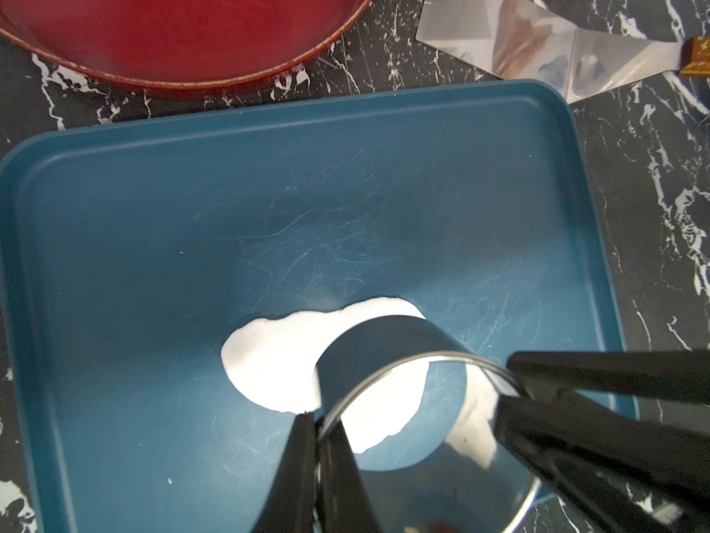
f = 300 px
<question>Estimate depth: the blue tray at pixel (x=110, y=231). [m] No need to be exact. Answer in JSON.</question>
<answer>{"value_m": 0.16}</answer>
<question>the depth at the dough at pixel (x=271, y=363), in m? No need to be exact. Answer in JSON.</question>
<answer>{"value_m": 0.18}</answer>
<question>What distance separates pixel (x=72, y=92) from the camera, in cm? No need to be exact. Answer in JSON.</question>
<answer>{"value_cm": 16}</answer>
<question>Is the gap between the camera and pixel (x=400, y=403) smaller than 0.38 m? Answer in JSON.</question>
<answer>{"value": true}</answer>
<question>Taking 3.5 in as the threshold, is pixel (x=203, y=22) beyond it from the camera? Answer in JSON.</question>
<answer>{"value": true}</answer>
